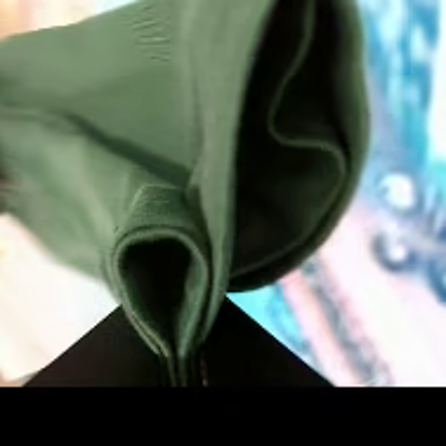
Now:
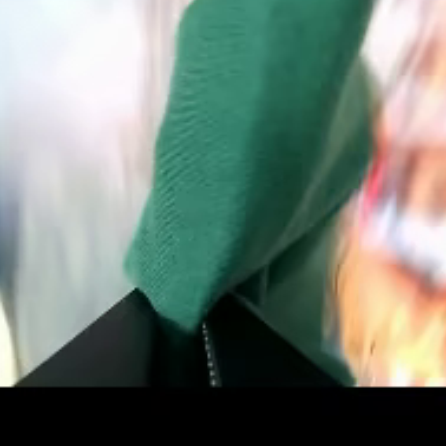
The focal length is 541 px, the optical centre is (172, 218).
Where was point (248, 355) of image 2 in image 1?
on the gripper
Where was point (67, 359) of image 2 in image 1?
on the gripper
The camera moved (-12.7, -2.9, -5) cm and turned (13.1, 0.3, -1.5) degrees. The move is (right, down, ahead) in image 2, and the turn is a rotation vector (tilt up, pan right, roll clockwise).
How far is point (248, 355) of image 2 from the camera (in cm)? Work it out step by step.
Match in image 1: it moves with the camera, so can't triangulate
Depth ≈ 13.7 cm
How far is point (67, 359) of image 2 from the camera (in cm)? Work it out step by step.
Match in image 1: it moves with the camera, so can't triangulate
Depth ≈ 13.4 cm
